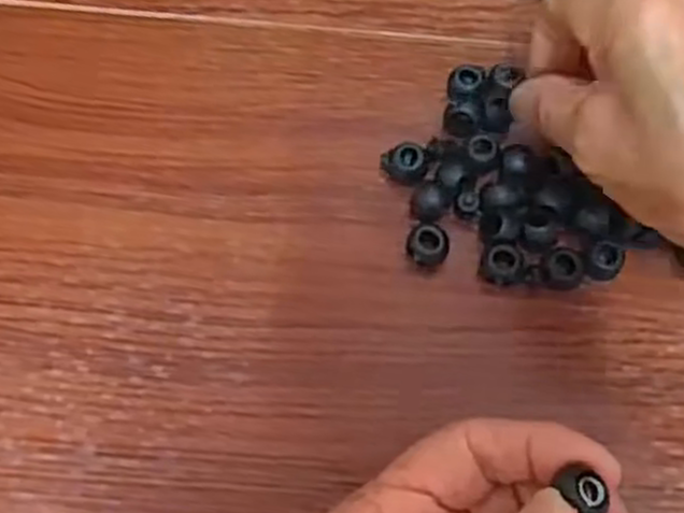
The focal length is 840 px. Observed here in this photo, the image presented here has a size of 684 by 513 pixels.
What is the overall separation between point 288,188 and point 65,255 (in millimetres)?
85

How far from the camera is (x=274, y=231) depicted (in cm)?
32.2

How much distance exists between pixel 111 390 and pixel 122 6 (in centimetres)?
16.8

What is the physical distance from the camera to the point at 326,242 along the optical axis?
0.321m

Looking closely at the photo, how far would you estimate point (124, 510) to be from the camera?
291mm

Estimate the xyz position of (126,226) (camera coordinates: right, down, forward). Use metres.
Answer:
(-0.081, -0.012, 0.322)

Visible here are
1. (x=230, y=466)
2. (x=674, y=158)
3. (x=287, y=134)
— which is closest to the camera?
(x=674, y=158)

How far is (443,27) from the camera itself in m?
0.359

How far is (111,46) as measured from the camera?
35.5cm

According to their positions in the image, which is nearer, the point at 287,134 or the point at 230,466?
the point at 230,466

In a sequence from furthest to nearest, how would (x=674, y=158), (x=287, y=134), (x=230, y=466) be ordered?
1. (x=287, y=134)
2. (x=230, y=466)
3. (x=674, y=158)

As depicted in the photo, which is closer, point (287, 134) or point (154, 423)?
point (154, 423)

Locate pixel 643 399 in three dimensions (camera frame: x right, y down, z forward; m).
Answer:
(0.108, 0.051, 0.299)

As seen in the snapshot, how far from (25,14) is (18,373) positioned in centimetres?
15.5

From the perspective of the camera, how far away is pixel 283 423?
0.300 meters

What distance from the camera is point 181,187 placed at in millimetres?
330

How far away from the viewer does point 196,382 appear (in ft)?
0.998

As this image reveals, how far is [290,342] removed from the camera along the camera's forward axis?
0.308 meters

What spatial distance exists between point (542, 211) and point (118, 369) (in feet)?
0.533

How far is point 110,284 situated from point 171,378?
4.2cm

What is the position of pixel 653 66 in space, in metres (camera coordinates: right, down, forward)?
(0.085, -0.052, 0.219)

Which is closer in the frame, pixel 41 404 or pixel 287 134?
pixel 41 404

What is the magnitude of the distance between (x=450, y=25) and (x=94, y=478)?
0.226 metres
